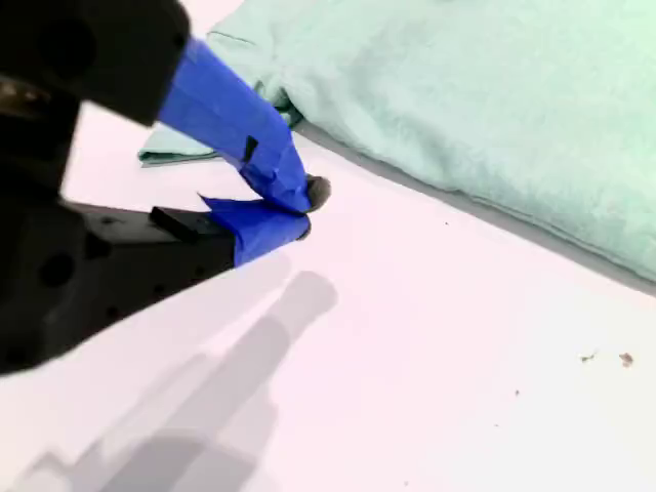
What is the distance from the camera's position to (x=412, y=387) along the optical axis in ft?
0.365

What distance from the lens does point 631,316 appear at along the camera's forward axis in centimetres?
10.6

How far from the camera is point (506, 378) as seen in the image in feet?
0.348

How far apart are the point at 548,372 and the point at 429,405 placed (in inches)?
1.14

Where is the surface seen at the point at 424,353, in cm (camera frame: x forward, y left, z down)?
(11.6, -1.9, 3.4)

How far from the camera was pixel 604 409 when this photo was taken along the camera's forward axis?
3.79 inches

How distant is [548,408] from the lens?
0.099 m

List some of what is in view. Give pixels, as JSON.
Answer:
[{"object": "shirt", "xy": [492, 104]}]

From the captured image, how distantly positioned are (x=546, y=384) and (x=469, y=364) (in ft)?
0.057

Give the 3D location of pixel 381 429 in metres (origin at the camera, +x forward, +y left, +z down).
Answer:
(0.107, -0.007, 0.051)

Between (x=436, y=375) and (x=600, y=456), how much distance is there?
0.120 ft

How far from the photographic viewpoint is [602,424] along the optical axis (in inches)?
3.72

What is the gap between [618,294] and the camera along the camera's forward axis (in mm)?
111

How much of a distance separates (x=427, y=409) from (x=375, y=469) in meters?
0.019

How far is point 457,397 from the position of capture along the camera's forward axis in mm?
107
